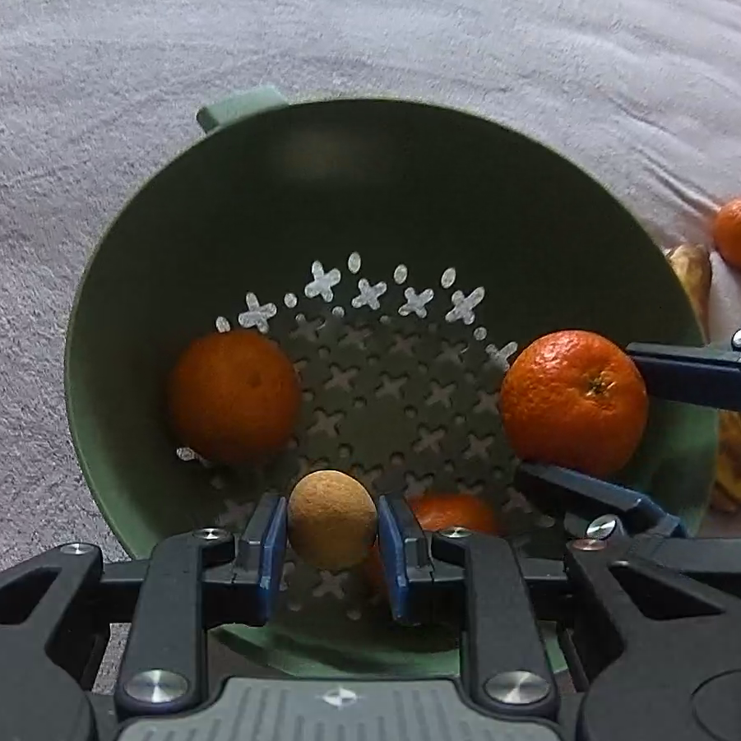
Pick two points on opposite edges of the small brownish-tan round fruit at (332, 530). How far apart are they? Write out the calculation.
True size ≈ 2.5 cm
Opposite edges: (332, 470), (332, 570)
Size in pixels = 570 − 470 = 100 px
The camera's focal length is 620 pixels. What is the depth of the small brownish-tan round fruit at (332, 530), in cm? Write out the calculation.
Depth = focal length × true size / size in pixels = 620 × 2.5 / 100 = 15.5 cm
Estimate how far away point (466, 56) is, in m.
0.371
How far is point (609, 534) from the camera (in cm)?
12.5
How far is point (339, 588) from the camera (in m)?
0.205
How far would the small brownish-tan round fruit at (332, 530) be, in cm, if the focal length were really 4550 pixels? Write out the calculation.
Depth = focal length × true size / size in pixels = 4550 × 2.5 / 100 = 113.8 cm
